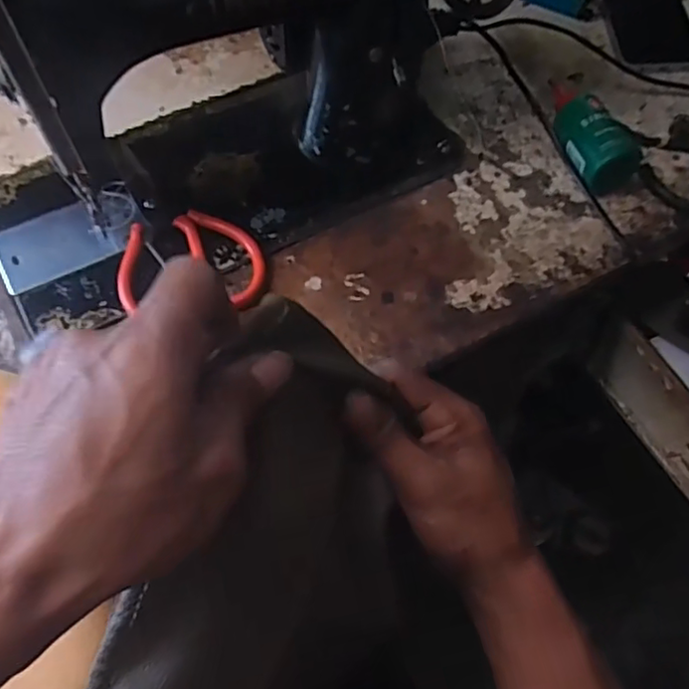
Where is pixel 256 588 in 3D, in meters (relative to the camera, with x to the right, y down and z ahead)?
(-0.036, 0.099, 0.242)

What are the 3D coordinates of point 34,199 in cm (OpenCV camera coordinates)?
(-25.1, -11.6, 51.9)

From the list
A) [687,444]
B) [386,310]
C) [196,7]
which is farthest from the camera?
[687,444]

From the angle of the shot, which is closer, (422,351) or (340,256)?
(422,351)

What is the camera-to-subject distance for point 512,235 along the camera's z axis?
1.599 feet

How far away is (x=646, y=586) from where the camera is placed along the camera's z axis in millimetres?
1026

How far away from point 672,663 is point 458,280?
2.992 ft

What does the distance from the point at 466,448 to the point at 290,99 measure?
398mm

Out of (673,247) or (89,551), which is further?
(673,247)

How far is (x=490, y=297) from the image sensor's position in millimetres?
457

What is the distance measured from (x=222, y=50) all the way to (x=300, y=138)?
0.460ft

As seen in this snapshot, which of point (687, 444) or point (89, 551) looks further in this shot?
point (687, 444)

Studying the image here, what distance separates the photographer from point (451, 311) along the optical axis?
1.489 feet

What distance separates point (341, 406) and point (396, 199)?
27.6 centimetres

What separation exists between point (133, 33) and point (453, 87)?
301 millimetres

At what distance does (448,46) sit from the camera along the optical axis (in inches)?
24.12

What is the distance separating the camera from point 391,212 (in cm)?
50.6

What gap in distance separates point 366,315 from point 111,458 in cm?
28.7

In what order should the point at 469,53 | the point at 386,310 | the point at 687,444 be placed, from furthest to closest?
the point at 469,53 → the point at 687,444 → the point at 386,310

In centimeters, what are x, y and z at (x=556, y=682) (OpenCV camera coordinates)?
(10.7, 17.1, 29.1)

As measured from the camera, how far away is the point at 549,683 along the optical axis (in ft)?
0.958

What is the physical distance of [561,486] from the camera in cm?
107.7

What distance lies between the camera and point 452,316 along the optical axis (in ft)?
1.481
